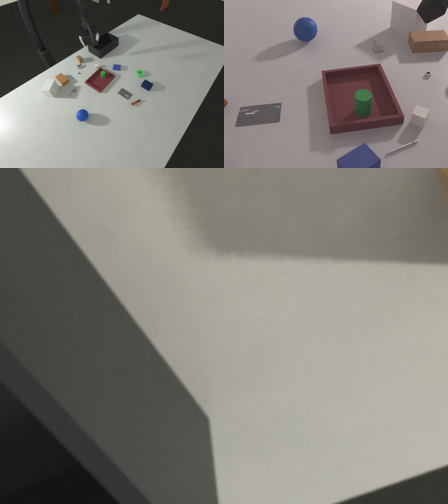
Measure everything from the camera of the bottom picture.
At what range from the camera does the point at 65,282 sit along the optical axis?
8.71 inches

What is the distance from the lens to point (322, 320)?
0.27 meters

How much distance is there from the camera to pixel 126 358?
242 mm

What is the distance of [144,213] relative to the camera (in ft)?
0.79

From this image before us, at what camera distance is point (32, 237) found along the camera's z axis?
213mm

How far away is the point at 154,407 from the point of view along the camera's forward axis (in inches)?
9.71

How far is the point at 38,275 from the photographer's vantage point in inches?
8.09

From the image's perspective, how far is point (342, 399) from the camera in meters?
0.30
